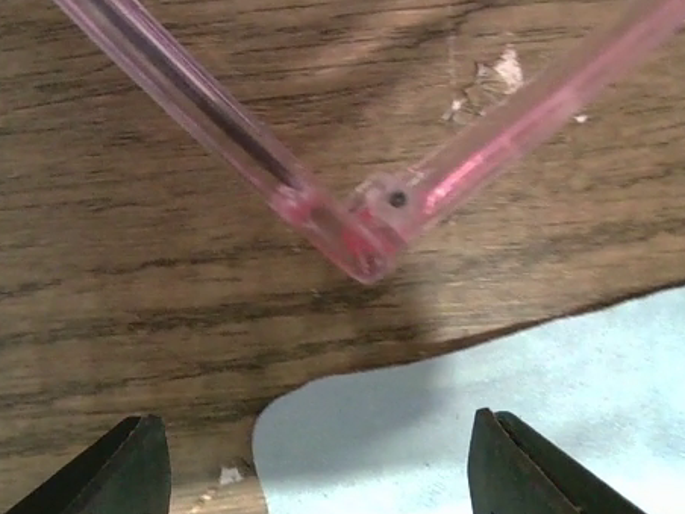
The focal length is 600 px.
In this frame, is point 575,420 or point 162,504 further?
point 575,420

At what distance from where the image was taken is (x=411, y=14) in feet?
0.314

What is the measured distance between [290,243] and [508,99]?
0.146 feet

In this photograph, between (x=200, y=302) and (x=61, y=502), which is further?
(x=200, y=302)

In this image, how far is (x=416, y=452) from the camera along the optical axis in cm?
11.2

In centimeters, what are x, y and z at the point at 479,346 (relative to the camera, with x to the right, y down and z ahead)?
(2.5, 1.6, 11.0)

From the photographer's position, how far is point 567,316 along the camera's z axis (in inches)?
4.37

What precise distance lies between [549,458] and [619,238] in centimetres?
5.0

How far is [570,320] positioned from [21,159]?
99 mm

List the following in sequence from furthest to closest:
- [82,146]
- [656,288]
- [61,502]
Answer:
[656,288], [82,146], [61,502]

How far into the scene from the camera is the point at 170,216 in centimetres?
9.7

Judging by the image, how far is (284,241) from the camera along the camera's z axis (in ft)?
0.330

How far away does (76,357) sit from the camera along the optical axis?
0.099 m

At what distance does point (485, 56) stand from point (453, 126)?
0.041 ft

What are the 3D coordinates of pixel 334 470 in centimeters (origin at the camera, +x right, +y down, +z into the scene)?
(-0.2, 3.9, 11.0)

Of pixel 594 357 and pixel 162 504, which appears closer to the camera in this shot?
pixel 162 504

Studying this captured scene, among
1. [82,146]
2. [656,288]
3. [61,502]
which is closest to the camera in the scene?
[61,502]

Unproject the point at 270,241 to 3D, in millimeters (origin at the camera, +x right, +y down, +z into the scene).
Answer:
(-12, -3, 100)

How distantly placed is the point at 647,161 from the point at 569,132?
0.64 inches

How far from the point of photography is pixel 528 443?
0.263 ft

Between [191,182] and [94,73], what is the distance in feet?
0.074

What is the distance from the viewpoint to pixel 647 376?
11.6 cm

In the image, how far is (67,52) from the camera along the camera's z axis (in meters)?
0.089
